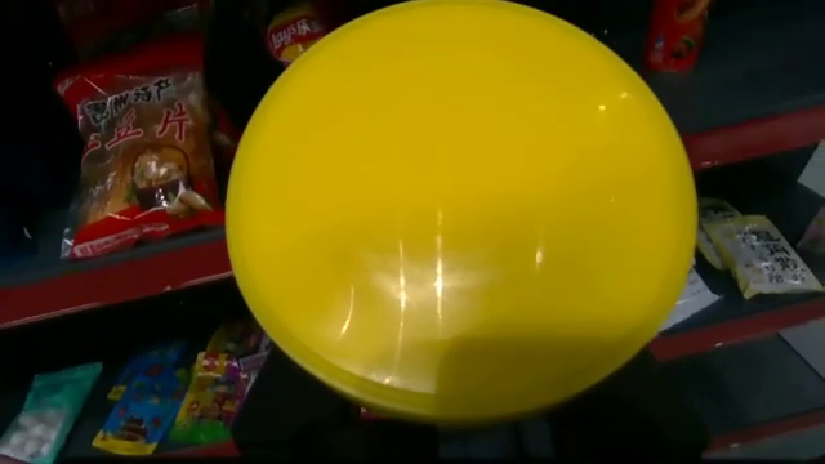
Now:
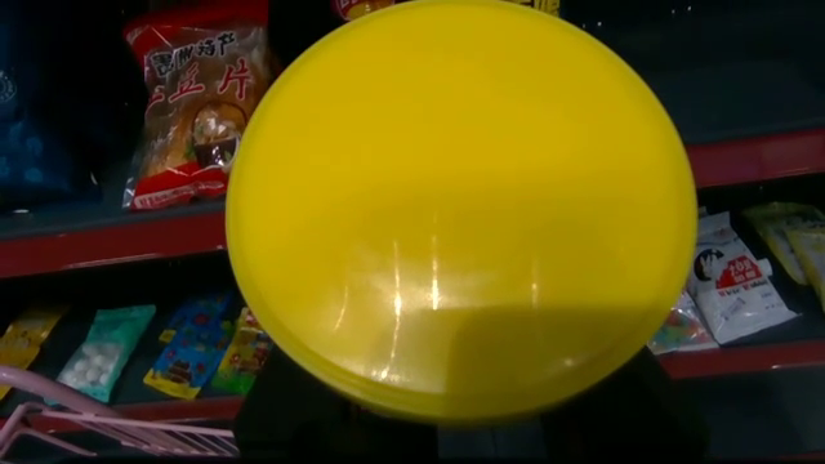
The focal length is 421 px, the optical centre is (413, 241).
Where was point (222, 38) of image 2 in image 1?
[158, 83]
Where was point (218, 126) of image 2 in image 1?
[159, 169]
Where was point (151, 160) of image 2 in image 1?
[90, 207]
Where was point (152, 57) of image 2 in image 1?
[86, 106]
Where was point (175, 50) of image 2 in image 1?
[110, 98]
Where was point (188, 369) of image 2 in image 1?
[143, 424]
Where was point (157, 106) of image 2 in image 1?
[94, 153]
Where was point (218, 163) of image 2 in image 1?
[162, 204]
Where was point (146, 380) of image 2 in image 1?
[95, 443]
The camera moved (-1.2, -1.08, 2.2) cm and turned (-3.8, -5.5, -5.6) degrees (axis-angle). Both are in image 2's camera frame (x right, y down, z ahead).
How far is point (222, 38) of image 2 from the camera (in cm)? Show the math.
Match in image 1: (158, 83)
Lens distortion: small
Corrected for the turn = (158, 83) rotated by (3.8, 5.5, 5.6) degrees = (221, 37)
Shift in x = 221 − 222 = -1 px, too small to triangulate
Depth ≈ 48.6 cm
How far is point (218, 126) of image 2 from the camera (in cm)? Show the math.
Match in image 1: (159, 169)
Lens distortion: small
Corrected for the turn = (159, 169) rotated by (3.8, 5.5, 5.6) degrees = (217, 122)
Shift in y = 122 − 126 = -4 px, too small to triangulate
Depth ≈ 44.8 cm
